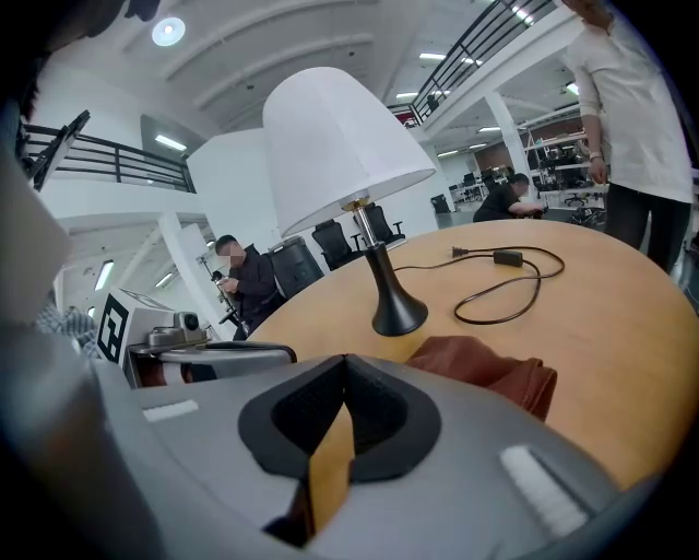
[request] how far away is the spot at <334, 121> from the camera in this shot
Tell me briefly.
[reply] 0.108 metres or so.
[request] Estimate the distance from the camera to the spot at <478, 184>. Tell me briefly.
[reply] About 4.012 metres.
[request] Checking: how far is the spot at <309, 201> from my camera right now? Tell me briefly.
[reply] Around 0.123 metres.
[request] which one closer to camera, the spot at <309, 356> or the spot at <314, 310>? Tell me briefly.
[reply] the spot at <309, 356>
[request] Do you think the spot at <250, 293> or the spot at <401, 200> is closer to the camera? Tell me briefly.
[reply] Pretty sure it's the spot at <250, 293>.
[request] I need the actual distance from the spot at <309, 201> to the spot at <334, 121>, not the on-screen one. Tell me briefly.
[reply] About 0.073 metres.
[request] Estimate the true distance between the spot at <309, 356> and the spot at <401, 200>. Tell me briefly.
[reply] Around 3.031 metres, point to point.
